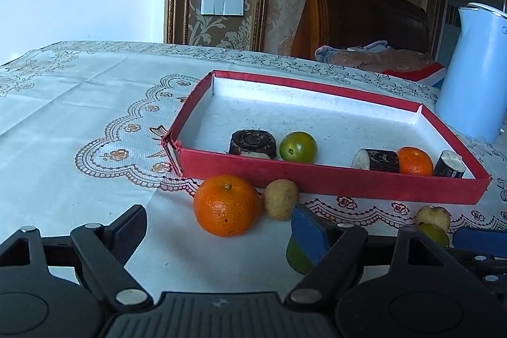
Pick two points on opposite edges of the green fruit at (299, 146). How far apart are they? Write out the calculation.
Actual size ≈ 3.4 cm
Edge pixels: (279, 144), (317, 148)
Size in the image = √((317 - 279)² + (148 - 144)²) = 38 px
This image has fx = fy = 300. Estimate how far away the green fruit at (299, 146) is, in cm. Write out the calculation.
Distance from the camera = focal length × actual size / size in the image = 300 × 3.4 / 38 = 26.8 cm
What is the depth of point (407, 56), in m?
1.432
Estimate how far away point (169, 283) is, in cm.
15.1
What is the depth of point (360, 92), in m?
0.373
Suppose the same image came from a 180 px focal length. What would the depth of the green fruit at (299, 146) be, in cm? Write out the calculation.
Distance from the camera = focal length × actual size / size in the image = 180 × 3.4 / 38 = 16.1 cm
